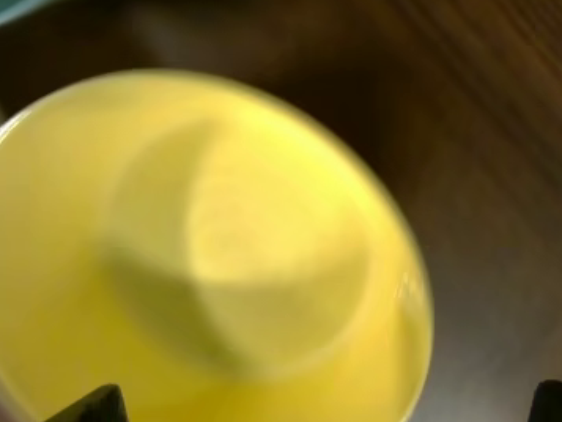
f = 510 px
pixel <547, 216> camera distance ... 14.3 centimetres
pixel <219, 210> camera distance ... 16.4 centimetres
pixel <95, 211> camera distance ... 16.0 centimetres
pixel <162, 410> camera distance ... 16.4 centimetres
